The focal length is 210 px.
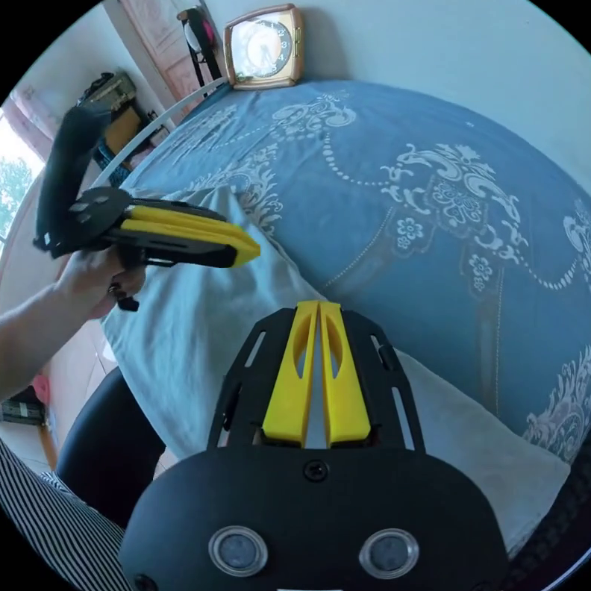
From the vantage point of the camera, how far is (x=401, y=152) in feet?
1.420

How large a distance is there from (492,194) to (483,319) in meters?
0.343

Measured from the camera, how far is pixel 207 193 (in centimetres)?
48.4

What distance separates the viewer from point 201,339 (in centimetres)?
34.1

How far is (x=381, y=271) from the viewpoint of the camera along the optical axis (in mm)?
339

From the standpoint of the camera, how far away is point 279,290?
34.1 centimetres

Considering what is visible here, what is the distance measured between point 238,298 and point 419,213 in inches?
15.16

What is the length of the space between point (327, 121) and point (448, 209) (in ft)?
1.607

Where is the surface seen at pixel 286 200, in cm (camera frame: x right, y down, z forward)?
(-2.4, -21.5, 45.2)

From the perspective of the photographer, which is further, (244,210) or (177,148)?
(177,148)

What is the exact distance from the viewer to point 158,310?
1.277ft

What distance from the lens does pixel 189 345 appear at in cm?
34.0

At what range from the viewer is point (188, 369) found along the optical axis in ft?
1.049

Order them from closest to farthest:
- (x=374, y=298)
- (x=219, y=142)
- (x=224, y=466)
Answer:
1. (x=224, y=466)
2. (x=374, y=298)
3. (x=219, y=142)

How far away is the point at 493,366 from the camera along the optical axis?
231 mm

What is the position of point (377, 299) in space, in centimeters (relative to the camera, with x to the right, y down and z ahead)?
(13.2, 0.6, 32.4)

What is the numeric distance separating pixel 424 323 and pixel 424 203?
0.261 metres

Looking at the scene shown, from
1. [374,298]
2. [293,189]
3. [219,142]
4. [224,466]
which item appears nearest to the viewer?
[224,466]

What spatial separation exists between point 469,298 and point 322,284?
0.261 m

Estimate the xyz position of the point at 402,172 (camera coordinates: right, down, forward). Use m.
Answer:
(0.243, -0.294, 0.408)

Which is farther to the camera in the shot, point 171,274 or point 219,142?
point 219,142

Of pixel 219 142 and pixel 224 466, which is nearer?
pixel 224 466

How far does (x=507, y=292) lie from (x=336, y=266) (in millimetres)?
334
